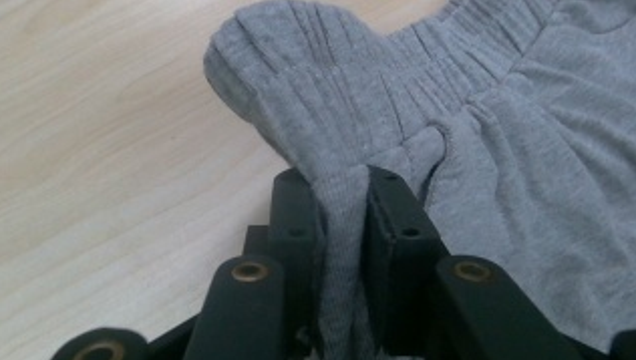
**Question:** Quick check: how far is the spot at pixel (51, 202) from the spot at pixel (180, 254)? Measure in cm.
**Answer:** 6.3

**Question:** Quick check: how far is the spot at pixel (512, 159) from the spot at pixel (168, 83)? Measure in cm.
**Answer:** 17.2

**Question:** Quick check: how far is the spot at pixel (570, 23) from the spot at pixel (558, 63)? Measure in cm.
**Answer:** 3.0

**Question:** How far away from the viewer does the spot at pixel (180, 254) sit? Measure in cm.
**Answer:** 18.7

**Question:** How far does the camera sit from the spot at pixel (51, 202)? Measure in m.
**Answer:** 0.187

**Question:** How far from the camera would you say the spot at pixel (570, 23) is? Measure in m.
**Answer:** 0.253

